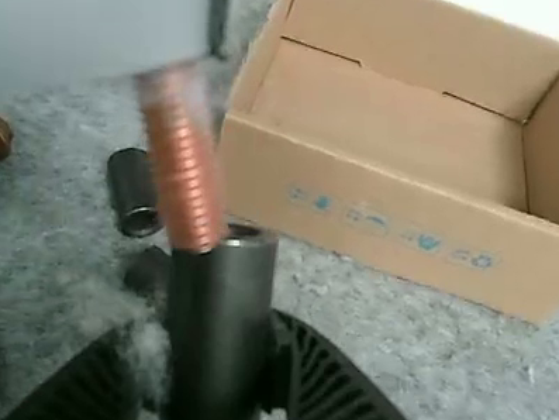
Need depth of the point at x=499, y=48 from the camera. Report lengths in cm. No need to be exact. Tell me briefly.
Roughly 34 cm from the viewpoint.

Need depth of the dark sleeve at x=223, y=279 from the camera. Report lengths in cm. No need to be exact. Tell me briefly.
Roughly 10 cm from the viewpoint.

Need depth of the loose sleeve at x=133, y=193 from the camera. Report lengths in cm. No need to be exact. Tell me briefly.
Roughly 24 cm from the viewpoint.

